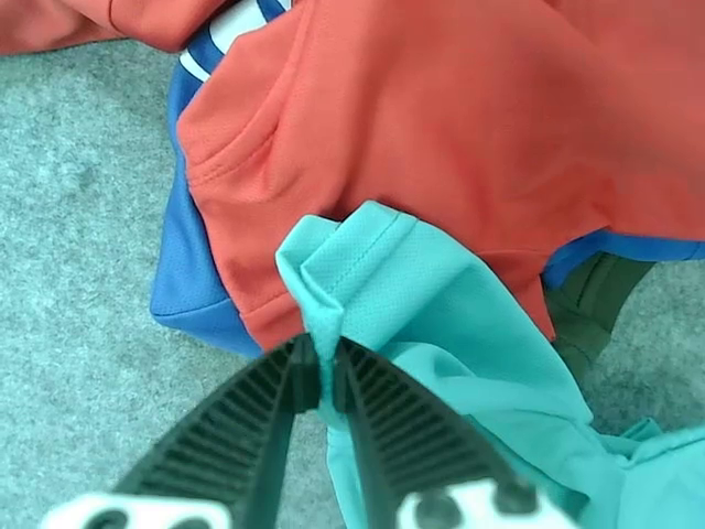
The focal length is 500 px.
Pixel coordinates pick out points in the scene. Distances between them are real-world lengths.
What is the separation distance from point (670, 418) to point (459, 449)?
0.211 metres

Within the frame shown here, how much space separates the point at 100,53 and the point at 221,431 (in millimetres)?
152

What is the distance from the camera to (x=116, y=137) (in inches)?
7.39

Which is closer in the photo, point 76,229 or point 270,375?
point 270,375

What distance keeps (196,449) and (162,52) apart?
0.148m

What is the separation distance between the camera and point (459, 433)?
0.092 meters

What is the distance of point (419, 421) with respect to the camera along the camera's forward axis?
9.6cm

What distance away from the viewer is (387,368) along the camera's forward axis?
11.3 centimetres

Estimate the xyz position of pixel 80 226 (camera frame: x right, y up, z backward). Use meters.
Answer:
(-0.101, 0.013, -0.195)

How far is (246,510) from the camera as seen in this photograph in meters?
0.077

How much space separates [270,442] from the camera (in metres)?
0.093

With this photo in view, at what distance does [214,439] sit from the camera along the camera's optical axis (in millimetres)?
92

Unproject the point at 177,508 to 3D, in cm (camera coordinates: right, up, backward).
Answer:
(-2.4, -3.5, -7.2)

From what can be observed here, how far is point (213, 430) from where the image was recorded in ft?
0.310

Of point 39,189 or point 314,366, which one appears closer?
point 314,366

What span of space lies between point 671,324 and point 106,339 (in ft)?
0.814

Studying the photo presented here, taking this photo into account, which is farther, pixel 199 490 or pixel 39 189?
pixel 39 189
